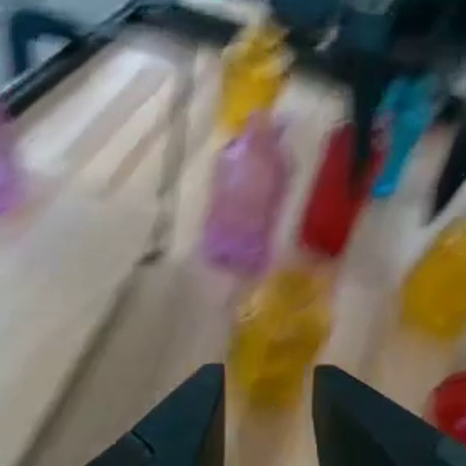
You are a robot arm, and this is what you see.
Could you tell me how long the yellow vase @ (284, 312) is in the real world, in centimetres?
Estimated 9.8 centimetres.
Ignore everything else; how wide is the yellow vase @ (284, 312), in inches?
Roughly 2.1 inches.
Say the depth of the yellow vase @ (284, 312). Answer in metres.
Around 0.320 metres.
